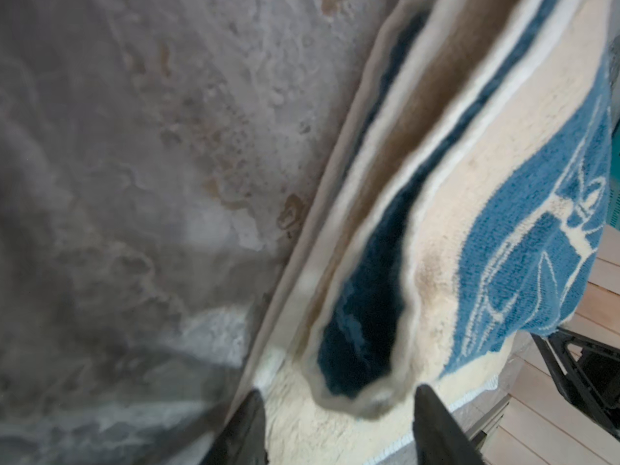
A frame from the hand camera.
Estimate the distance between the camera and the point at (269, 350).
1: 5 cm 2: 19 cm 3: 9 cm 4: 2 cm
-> 3
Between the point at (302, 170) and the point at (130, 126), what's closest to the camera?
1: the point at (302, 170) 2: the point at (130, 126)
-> 2
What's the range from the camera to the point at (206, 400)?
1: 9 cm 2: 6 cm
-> 1
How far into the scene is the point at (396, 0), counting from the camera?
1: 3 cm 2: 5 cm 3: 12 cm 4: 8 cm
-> 4
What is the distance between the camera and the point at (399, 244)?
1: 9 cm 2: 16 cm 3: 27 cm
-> 1
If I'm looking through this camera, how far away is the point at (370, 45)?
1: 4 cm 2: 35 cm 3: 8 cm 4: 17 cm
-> 3
